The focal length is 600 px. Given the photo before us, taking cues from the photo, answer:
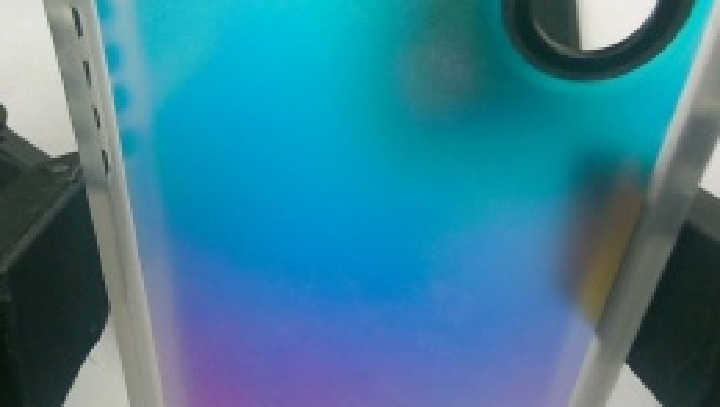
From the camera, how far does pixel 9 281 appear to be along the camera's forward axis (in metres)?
0.06

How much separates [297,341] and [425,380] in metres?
0.02

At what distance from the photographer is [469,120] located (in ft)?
0.21

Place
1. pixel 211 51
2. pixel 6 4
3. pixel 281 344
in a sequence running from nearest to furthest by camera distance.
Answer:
pixel 211 51 < pixel 281 344 < pixel 6 4

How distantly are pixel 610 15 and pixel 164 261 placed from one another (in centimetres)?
24.8

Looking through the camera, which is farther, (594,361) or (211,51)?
(594,361)

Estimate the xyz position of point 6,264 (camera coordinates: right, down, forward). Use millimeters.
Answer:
(-40, 7, 64)

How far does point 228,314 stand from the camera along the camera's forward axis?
0.08 meters

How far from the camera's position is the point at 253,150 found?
0.07m

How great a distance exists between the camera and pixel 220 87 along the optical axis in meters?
0.06

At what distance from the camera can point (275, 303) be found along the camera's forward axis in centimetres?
7.8

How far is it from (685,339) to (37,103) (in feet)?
1.11

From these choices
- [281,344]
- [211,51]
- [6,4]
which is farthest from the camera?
[6,4]

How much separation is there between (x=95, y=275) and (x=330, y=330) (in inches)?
1.40

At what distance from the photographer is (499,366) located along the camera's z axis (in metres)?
0.08

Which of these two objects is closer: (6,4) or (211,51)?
(211,51)

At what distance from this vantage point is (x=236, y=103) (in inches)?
2.52

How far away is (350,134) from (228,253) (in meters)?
0.02

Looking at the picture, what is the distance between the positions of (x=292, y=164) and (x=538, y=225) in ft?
0.10

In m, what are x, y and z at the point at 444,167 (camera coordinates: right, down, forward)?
(0.009, -0.004, 0.068)

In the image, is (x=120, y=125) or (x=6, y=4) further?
(x=6, y=4)

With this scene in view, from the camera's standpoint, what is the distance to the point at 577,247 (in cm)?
7.3

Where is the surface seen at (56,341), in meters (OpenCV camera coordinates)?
(-0.040, 0.018, 0.075)
